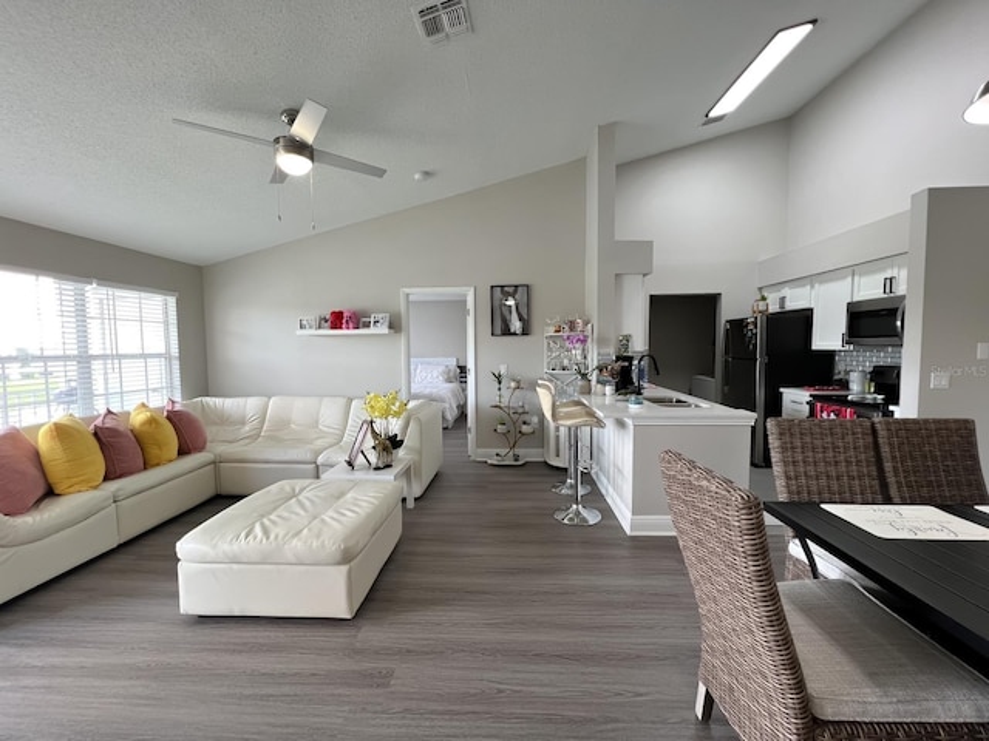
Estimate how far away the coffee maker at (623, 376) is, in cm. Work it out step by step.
Edges: (625, 354), (625, 392)
Real size ≈ 36.2 cm
Size in pixels = 392 - 354 = 38 px
Focal length ≈ 420 px
Depth = focal length × real size / size in pixels = 420 × 36.2 / 38 = 400.1 cm
